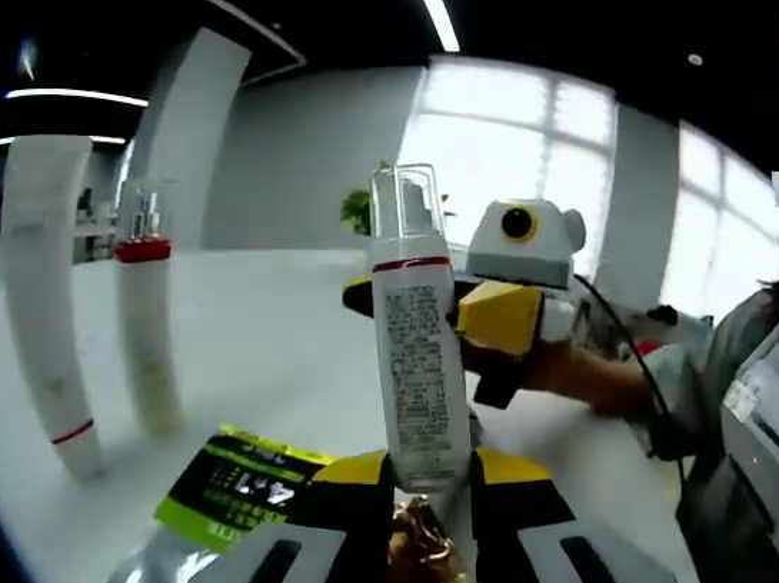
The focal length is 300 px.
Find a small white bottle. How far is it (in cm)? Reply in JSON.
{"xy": [423, 382], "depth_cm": 10.5}
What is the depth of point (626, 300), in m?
2.10
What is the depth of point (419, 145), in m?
2.39
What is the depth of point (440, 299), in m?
0.11
